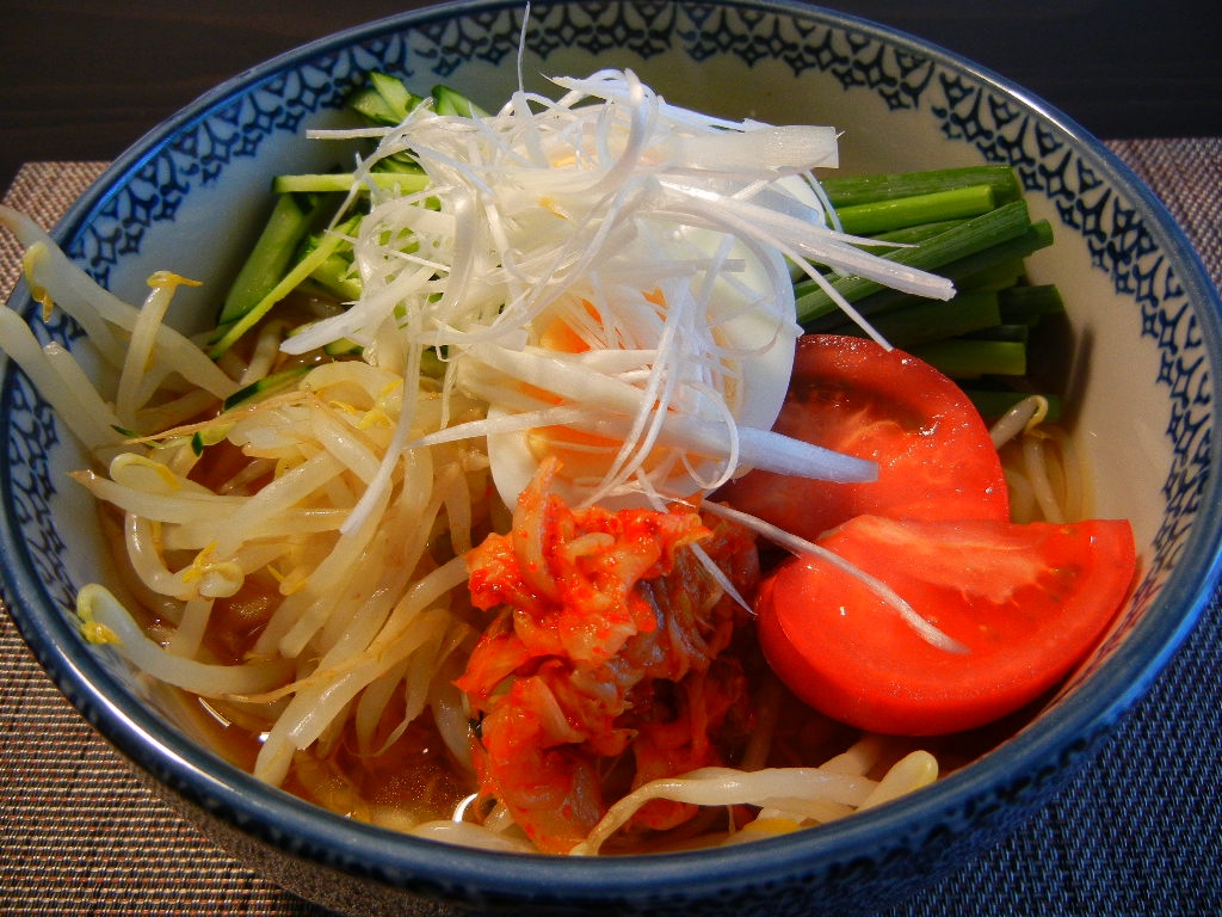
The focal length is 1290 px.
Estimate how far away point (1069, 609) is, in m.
0.20
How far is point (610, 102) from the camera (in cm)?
22.0
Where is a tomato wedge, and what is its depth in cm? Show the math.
Position in the image: (955, 594)
Edges: (764, 652), (1130, 582)
Size in pixels = √((1130 - 764)² + (652 - 582)²) = 373 px
Actual size ≈ 6.0 cm
Distance = focal length · actual size / size in pixels = 1290 · 6.0 / 373 = 20.8 cm
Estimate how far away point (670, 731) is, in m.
0.21
